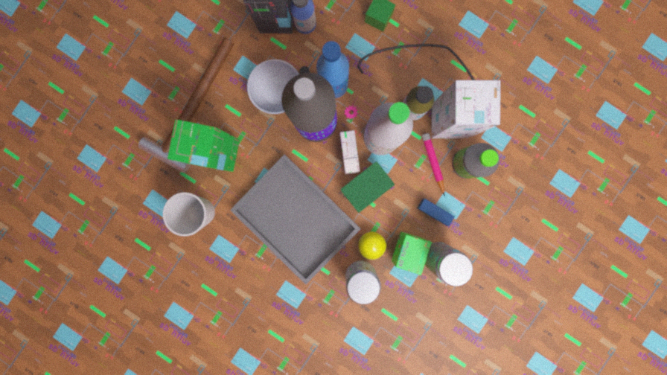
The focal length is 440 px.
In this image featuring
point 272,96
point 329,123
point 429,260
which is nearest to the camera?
point 329,123

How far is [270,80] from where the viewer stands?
0.953m

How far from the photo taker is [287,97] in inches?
27.45

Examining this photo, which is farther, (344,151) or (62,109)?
(62,109)

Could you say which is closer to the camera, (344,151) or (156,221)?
(344,151)

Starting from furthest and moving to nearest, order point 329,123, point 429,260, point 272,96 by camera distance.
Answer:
1. point 272,96
2. point 429,260
3. point 329,123

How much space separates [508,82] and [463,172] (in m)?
0.233

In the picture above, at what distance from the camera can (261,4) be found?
806 mm

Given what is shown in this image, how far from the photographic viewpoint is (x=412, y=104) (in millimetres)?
839

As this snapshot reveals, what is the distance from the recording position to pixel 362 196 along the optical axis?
2.987ft

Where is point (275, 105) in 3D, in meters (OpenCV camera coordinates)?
(-0.125, -0.176, 0.950)

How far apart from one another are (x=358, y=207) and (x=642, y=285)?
62.5 cm

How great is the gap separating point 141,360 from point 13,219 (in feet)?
1.357

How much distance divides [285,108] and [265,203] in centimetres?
29.6

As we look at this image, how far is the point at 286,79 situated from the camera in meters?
0.950

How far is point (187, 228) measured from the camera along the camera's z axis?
900 mm

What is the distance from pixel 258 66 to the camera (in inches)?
36.05

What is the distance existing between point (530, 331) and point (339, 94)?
64.4cm

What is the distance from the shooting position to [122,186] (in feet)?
3.154

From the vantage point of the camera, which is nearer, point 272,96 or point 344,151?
point 344,151

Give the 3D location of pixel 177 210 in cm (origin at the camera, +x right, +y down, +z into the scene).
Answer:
(-31.8, 4.6, 90.5)

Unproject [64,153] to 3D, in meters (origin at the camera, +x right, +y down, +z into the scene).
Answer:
(-0.584, -0.074, 0.964)

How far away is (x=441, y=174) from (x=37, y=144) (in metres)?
0.875
